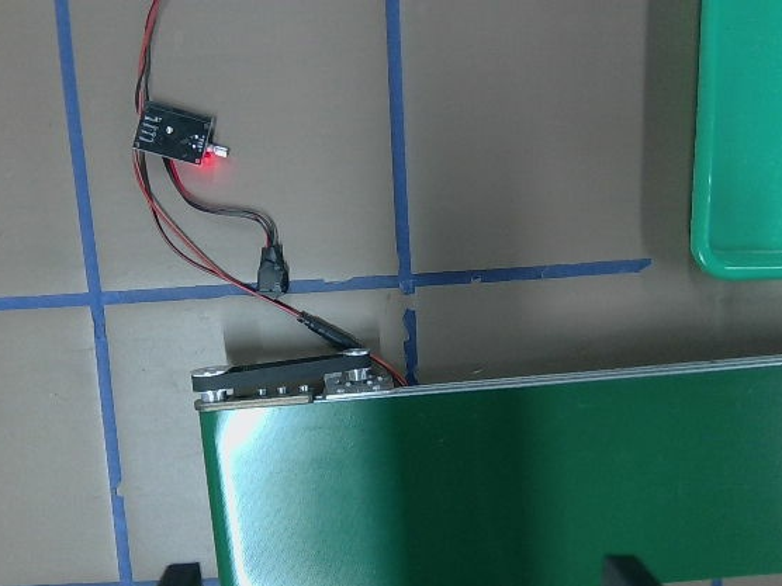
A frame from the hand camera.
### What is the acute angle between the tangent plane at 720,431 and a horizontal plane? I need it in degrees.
Roughly 2 deg

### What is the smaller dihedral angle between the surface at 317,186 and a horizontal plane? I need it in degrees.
Roughly 0 deg

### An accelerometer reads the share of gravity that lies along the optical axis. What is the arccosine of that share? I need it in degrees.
Roughly 5 deg

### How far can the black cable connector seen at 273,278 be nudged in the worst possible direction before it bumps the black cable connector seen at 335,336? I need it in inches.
Roughly 0.8 in

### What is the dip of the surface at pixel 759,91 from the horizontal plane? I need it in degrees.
Roughly 1 deg

